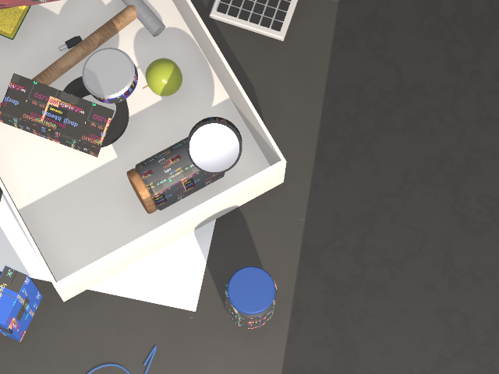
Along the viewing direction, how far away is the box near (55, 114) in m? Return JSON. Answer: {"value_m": 2.11}
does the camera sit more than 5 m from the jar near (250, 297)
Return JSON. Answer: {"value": false}
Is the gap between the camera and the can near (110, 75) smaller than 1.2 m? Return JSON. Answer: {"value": false}
